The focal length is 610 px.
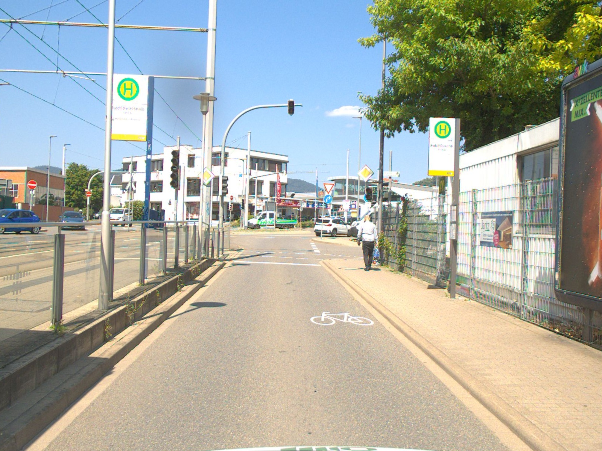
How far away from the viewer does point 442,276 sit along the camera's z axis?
14218 mm

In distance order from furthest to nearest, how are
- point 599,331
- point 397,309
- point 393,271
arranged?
point 393,271, point 397,309, point 599,331

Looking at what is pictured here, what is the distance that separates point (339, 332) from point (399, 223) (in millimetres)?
10330

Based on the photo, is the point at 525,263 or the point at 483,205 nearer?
the point at 525,263

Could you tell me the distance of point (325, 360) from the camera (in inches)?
262

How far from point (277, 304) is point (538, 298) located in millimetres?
4502

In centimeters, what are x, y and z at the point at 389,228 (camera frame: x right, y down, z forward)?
(305, 10, 2101)

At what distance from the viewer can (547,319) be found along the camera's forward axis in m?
8.92

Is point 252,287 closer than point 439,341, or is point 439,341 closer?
point 439,341

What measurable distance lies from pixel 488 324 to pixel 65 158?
3113 inches

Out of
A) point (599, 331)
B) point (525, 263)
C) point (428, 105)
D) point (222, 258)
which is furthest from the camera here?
point (222, 258)

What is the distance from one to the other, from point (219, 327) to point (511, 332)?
4049 mm

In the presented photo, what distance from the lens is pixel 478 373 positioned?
5.94 m

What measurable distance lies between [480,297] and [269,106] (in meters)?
16.7

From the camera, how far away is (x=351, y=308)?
35.2 feet

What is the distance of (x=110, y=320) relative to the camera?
7.07 m

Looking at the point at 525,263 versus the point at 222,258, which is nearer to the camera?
the point at 525,263

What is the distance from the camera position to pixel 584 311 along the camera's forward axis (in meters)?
7.62

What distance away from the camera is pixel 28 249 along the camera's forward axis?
21.3 meters

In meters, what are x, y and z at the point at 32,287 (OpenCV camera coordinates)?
(-4.07, 0.89, 9.19)

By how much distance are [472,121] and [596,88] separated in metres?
9.96

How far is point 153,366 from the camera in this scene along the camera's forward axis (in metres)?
6.38

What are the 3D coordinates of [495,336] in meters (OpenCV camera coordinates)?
(2.51, 1.36, 7.86)
